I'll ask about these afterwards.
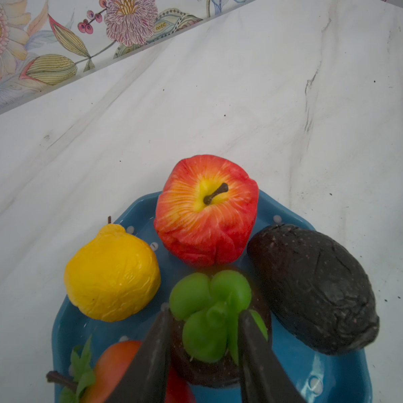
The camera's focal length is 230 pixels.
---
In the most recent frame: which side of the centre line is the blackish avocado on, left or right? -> right
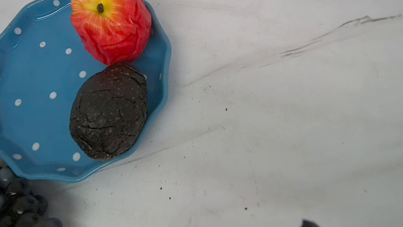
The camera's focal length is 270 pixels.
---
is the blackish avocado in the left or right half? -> left
